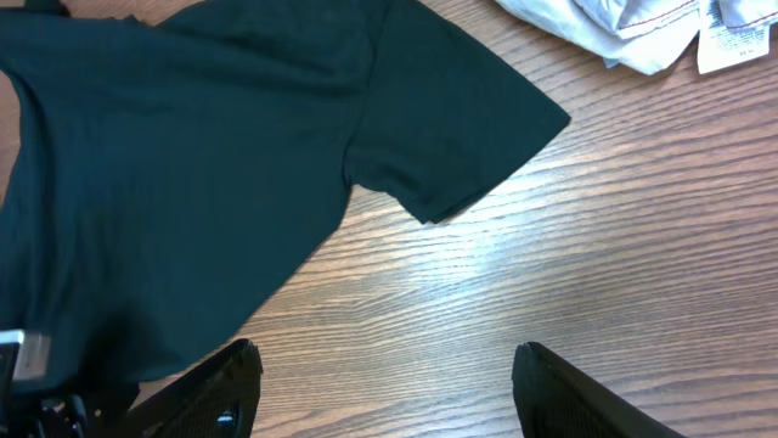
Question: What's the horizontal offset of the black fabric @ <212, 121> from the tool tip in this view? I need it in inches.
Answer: It's 7.1 inches to the left.

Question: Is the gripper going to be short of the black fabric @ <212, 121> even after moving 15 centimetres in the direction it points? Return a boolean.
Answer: true

